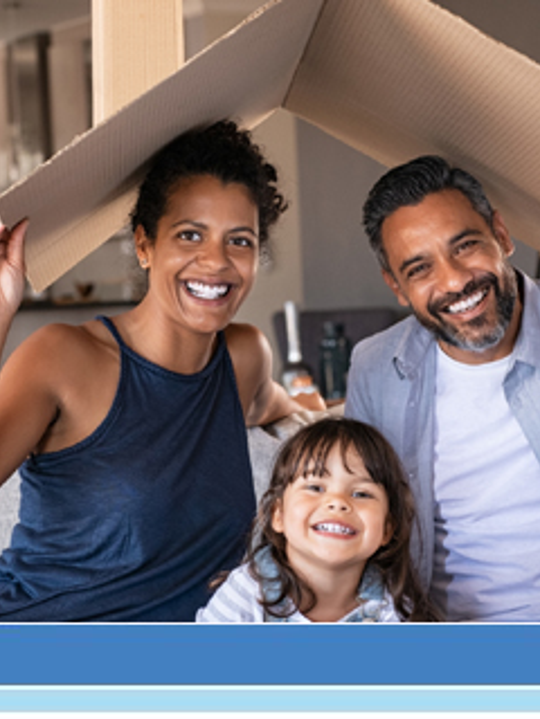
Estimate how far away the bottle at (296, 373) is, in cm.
285.9
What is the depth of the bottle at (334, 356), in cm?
318.2
